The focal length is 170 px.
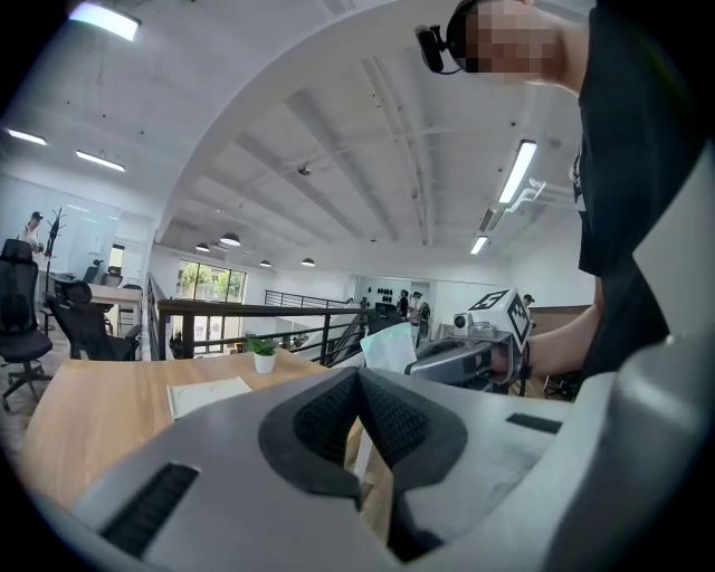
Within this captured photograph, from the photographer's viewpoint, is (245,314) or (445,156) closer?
(245,314)

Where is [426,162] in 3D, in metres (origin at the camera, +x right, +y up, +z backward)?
(1.130, 2.053, -2.304)

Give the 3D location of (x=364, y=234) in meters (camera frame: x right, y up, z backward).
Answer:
(0.271, 1.999, -6.210)

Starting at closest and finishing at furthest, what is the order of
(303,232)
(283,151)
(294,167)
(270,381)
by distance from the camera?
(270,381)
(283,151)
(294,167)
(303,232)

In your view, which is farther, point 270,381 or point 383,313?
point 383,313

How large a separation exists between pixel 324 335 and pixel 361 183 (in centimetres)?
322.2

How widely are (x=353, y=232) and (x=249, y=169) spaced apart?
148.50 inches

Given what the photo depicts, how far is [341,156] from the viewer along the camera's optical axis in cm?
262.3

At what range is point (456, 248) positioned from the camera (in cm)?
529.8

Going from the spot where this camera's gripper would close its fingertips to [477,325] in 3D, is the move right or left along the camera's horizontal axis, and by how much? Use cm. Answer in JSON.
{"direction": "right", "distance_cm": 15.3}

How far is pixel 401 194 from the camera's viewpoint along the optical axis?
3.594m

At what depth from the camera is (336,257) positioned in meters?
6.528

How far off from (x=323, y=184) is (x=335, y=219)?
140.9 centimetres

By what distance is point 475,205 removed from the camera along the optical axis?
10.236ft

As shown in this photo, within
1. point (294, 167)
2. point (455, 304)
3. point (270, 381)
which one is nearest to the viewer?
point (270, 381)

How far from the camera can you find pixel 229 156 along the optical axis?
8.140ft

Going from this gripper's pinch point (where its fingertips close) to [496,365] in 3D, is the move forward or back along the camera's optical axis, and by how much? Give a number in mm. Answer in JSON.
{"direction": "forward", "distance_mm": 58}

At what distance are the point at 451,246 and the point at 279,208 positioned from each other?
5.770m

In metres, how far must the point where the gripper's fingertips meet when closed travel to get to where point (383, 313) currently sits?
2.209

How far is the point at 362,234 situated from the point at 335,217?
1.539 meters

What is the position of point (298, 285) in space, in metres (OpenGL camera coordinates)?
(-2.307, 0.055, -6.434)

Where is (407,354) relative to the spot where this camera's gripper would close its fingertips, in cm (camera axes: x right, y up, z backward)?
(4.6, -2.1, -6.3)

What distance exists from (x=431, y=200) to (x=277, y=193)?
3870 mm

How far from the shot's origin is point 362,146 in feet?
7.842

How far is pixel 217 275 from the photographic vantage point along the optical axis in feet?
17.220

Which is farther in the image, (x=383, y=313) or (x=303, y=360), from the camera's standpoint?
(x=383, y=313)

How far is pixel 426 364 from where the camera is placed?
161mm
